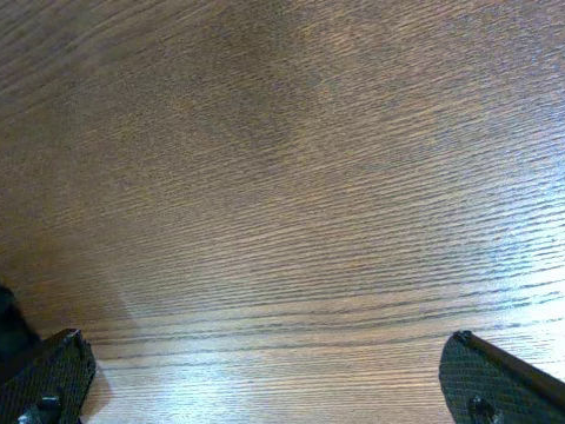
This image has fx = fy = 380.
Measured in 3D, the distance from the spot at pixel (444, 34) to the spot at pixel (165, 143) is 127mm.
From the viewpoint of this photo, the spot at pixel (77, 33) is 175mm away.
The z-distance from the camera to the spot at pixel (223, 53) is 162mm.
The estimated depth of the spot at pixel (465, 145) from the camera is 152mm.
